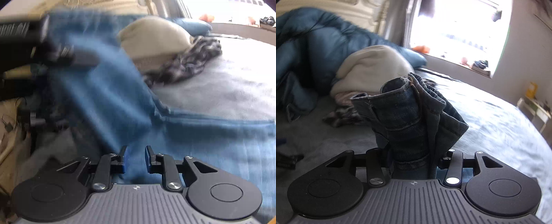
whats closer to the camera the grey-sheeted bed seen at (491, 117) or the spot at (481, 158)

the spot at (481, 158)

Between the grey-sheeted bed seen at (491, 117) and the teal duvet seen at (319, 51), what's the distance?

approx. 93.6cm

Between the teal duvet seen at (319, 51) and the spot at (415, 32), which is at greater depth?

the spot at (415, 32)

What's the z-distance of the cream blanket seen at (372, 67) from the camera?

approx. 46.4cm

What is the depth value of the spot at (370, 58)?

approx. 46.7cm

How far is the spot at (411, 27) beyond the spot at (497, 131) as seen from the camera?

approx. 102.0cm

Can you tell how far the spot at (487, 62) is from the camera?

approx. 183.2cm

